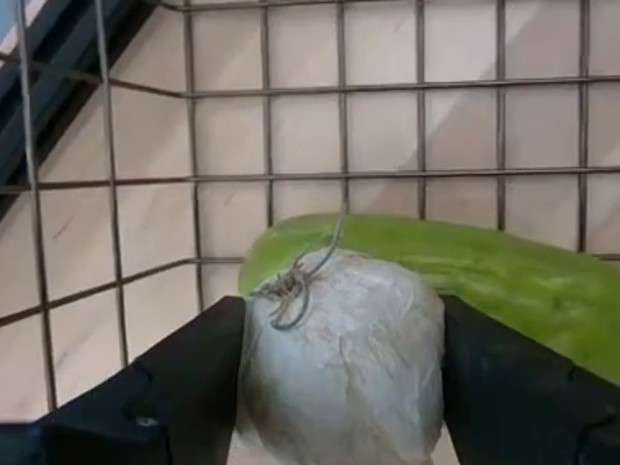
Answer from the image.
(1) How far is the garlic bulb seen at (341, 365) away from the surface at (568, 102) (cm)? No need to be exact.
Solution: Close to 13cm.
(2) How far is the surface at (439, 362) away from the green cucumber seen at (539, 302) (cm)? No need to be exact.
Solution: Close to 5cm.
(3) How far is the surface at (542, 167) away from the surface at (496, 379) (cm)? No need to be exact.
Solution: Close to 11cm.
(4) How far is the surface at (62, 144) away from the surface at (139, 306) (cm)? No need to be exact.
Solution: Close to 6cm.
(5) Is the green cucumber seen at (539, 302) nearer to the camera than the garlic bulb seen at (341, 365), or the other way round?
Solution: That would be the garlic bulb.
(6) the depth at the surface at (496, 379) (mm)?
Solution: About 78mm.
